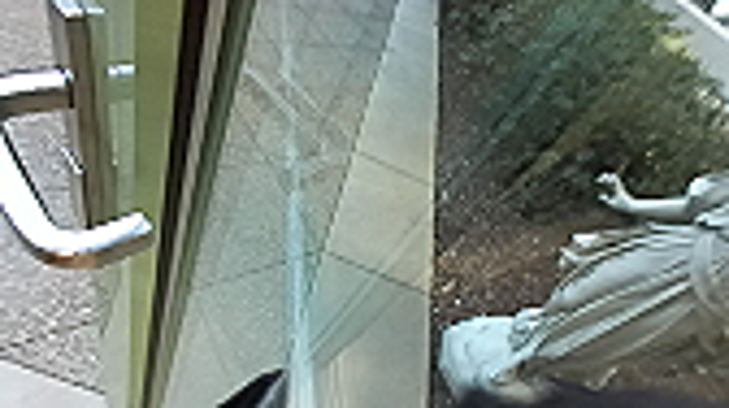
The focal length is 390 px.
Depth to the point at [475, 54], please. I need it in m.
0.249
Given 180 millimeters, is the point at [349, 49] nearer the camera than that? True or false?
false
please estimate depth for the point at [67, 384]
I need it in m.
0.970
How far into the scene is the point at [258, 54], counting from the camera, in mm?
274
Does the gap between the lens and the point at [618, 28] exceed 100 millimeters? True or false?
true
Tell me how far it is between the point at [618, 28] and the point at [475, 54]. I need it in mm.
79
